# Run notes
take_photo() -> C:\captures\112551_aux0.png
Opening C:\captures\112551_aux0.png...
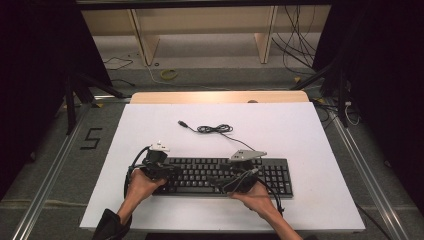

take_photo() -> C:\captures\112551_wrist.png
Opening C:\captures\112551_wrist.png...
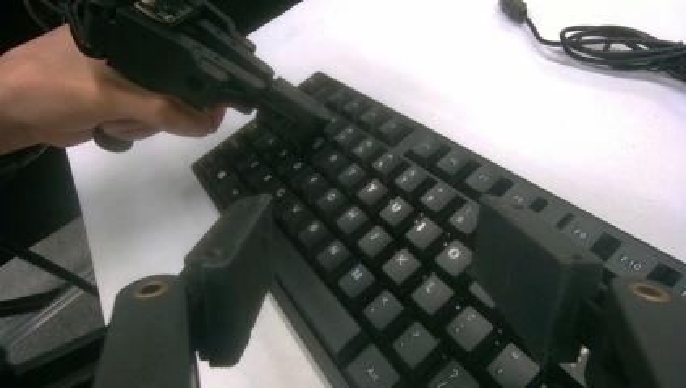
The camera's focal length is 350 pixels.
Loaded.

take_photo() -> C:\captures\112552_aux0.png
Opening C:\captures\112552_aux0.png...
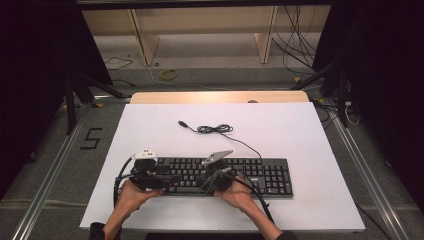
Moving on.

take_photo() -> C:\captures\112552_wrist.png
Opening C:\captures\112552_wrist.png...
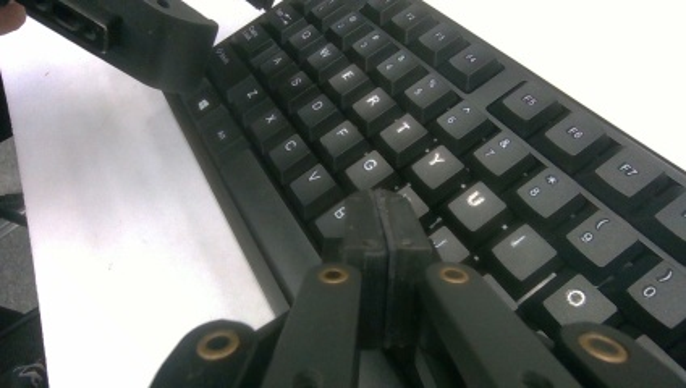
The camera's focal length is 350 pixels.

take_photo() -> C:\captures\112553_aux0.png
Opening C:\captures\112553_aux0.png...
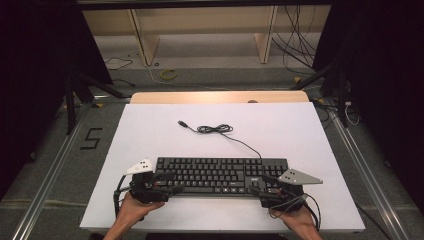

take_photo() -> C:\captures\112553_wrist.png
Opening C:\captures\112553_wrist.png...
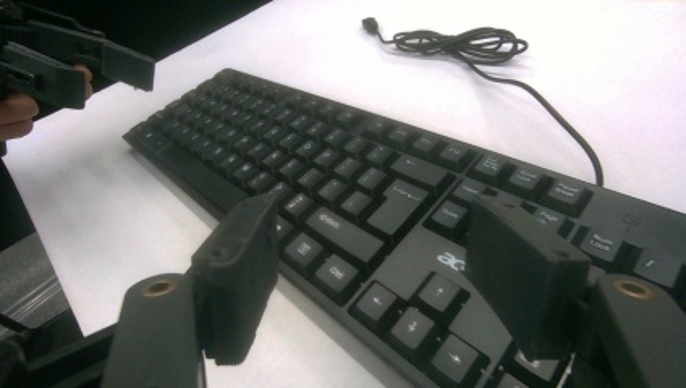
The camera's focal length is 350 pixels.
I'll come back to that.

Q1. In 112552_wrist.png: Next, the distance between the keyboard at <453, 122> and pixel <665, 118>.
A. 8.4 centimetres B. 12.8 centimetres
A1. A

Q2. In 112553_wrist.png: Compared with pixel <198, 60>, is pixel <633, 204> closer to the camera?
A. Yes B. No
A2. A

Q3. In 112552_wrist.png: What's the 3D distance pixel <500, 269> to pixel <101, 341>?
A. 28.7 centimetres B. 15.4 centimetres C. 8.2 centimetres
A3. B

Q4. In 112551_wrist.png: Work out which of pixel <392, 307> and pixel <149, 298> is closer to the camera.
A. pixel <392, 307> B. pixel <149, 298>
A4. B

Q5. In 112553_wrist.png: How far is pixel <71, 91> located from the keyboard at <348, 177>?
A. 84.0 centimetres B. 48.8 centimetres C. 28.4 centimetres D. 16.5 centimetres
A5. D

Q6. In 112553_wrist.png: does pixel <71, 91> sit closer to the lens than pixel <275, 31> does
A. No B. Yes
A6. B

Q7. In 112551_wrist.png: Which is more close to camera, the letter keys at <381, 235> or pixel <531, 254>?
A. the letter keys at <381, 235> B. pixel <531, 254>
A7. B

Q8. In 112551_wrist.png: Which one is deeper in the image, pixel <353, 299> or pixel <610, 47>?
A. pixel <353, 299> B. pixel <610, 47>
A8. B

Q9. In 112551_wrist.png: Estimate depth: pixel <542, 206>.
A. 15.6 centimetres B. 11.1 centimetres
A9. A

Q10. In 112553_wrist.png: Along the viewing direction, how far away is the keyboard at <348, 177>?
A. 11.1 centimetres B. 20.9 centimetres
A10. B

